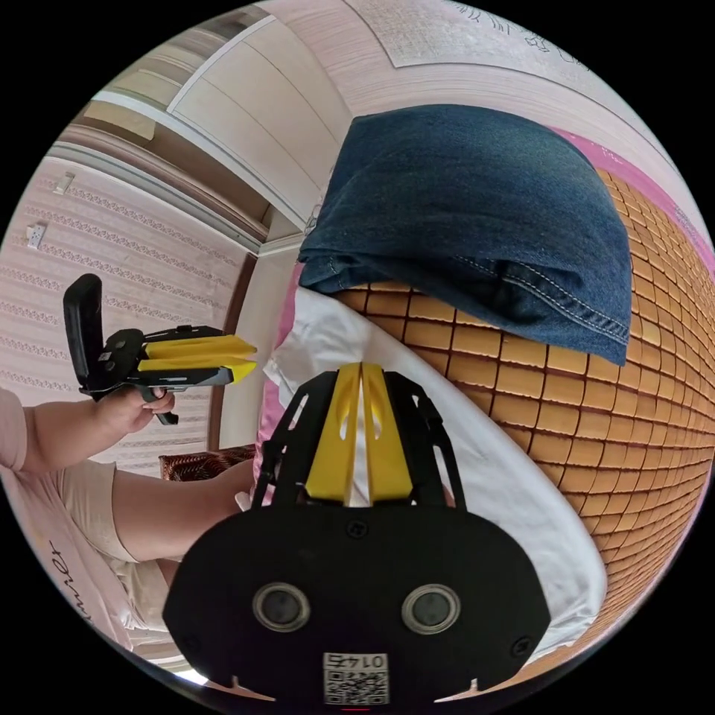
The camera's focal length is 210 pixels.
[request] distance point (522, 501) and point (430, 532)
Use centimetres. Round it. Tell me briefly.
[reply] The distance from point (522, 501) to point (430, 532) is 14cm.
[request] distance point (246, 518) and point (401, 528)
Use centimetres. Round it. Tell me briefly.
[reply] The distance from point (246, 518) to point (401, 528) is 4cm.
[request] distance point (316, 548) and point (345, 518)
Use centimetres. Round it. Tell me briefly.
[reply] The distance from point (316, 548) to point (345, 518) is 1cm.
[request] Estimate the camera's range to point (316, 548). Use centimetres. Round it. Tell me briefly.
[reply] Measured from the camera, point (316, 548) is 4cm away.
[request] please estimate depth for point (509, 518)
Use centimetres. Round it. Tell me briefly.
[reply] The range from the camera to point (509, 518) is 11cm.
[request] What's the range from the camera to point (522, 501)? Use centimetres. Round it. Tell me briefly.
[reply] The estimated depth of point (522, 501) from the camera is 11cm.
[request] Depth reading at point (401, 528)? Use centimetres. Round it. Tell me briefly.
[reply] Point (401, 528) lies at roughly 4cm from the camera.
